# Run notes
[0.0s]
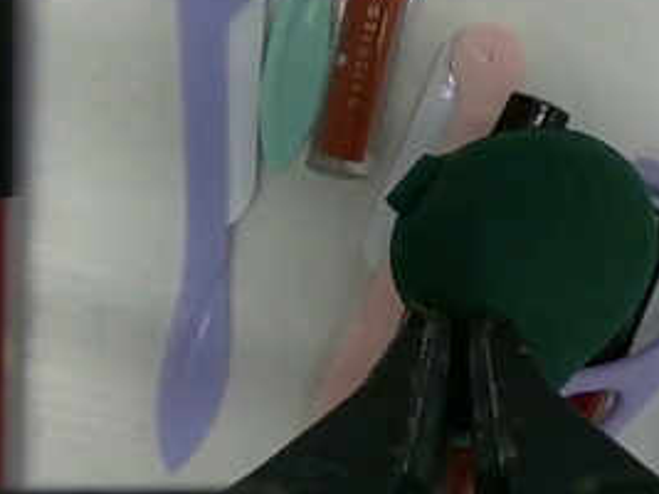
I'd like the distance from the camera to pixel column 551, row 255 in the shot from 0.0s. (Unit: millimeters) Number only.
150
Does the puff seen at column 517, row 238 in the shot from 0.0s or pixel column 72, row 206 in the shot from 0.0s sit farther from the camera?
pixel column 72, row 206 in the shot from 0.0s
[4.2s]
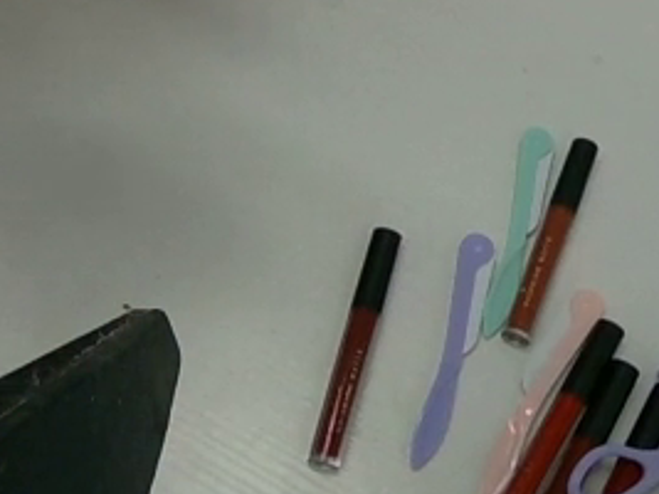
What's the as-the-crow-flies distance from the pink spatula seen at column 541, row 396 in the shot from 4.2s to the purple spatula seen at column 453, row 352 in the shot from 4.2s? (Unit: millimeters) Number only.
41
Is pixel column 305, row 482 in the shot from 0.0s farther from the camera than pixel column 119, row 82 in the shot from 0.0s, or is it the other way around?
pixel column 119, row 82 in the shot from 0.0s
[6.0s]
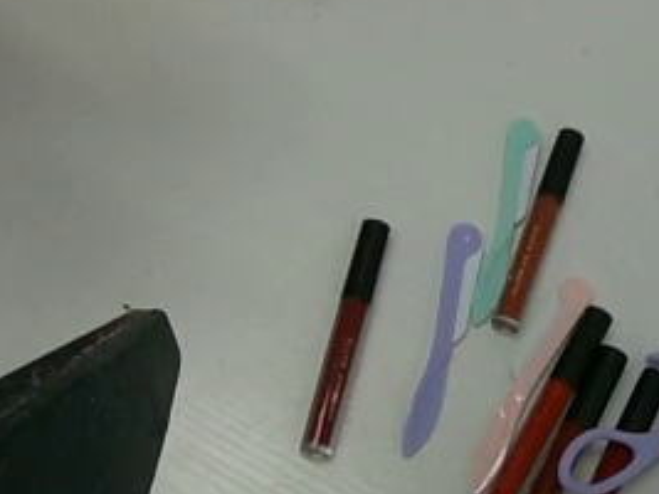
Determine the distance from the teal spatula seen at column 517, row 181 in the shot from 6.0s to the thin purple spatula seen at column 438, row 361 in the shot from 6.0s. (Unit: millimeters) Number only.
94
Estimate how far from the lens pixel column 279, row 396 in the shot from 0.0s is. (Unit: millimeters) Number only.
202
